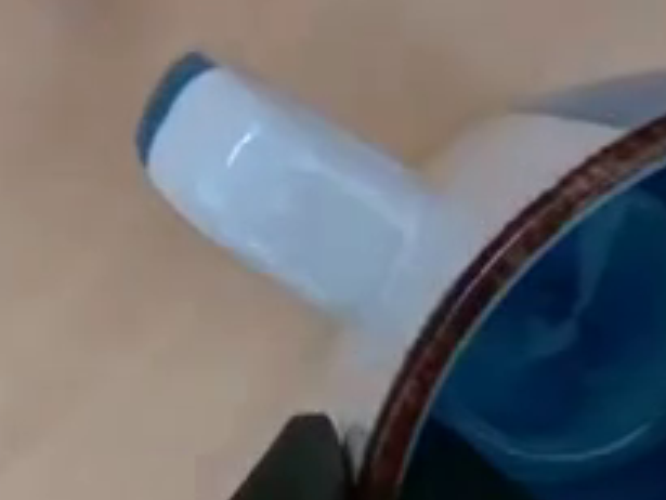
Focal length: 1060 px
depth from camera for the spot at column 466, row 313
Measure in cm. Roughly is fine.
9
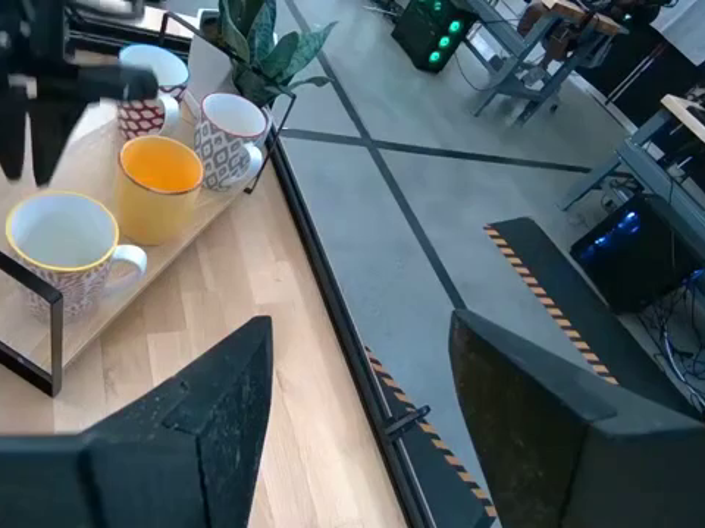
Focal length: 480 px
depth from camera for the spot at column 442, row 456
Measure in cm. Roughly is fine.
154
